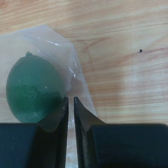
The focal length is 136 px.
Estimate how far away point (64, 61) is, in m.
0.176
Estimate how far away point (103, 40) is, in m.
0.157
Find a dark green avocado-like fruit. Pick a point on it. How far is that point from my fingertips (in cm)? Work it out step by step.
Where the fingertips would meet: pixel (71, 101), depth: about 14.9 cm
Dark green avocado-like fruit: pixel (33, 89), depth: about 13.1 cm
Ahead = object depth - fingertip depth = 13.1 - 14.9 = -1.8 cm
Right of the fingertips: about -3.6 cm
Down from the fingertips: about -1.4 cm
Distance = sqrt(ahead^2 + right^2 + down^2) = sqrt((-1.8)^2 + (-3.6)^2 + (-1.4)^2) = 4.3 cm
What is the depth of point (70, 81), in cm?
17.7
